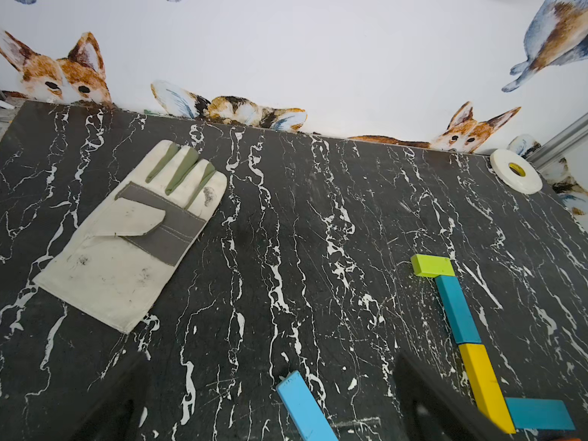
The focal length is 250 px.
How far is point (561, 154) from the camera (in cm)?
62.3
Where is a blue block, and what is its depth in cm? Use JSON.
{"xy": [466, 333], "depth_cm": 35.0}
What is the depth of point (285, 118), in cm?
51.2
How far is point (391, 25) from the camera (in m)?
0.399
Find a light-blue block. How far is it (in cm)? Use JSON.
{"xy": [309, 420], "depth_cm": 26.1}
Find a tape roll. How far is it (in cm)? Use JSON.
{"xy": [513, 169], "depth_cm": 60.1}
